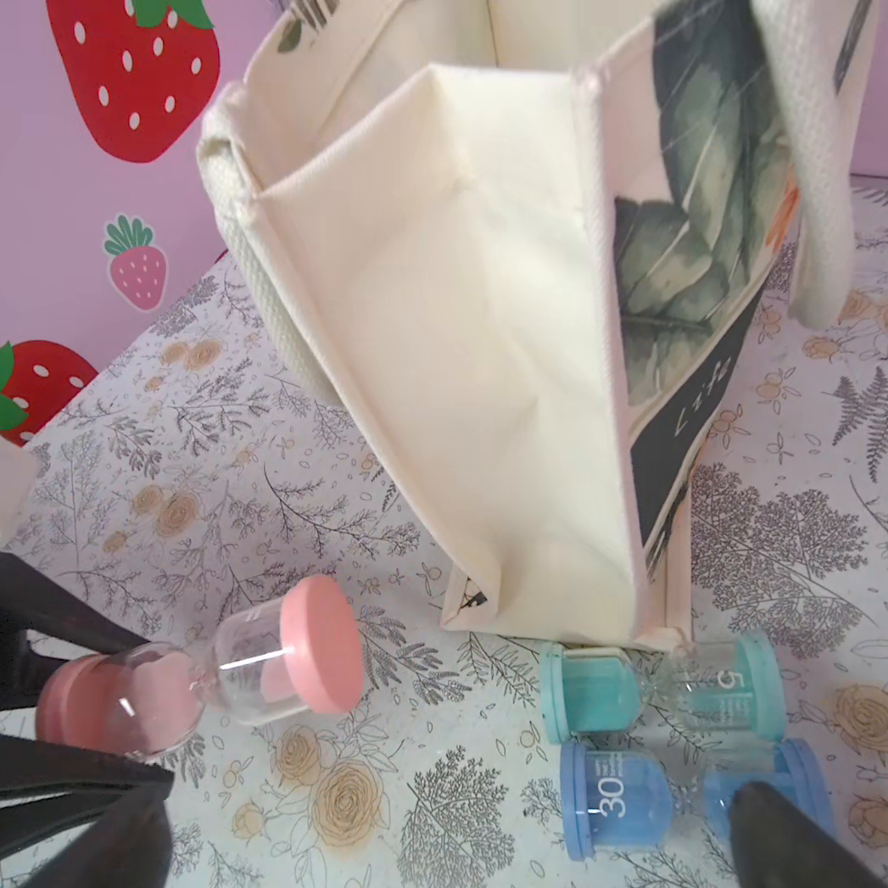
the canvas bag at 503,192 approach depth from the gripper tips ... 11 centimeters.
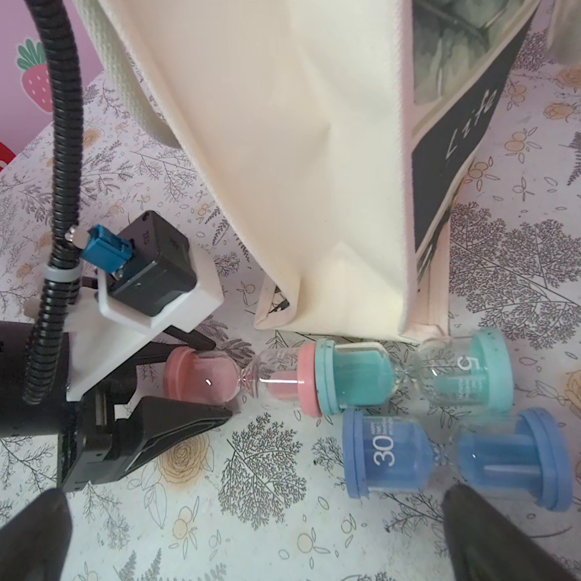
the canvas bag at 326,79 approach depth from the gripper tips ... 10 centimeters.
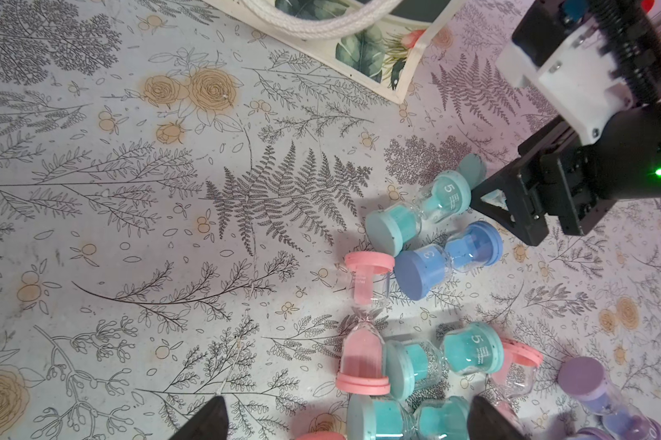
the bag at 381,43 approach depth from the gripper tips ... 29 centimeters.
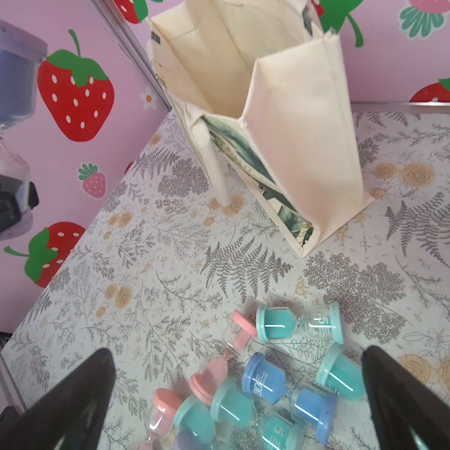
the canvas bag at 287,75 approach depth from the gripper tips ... 17 centimeters.
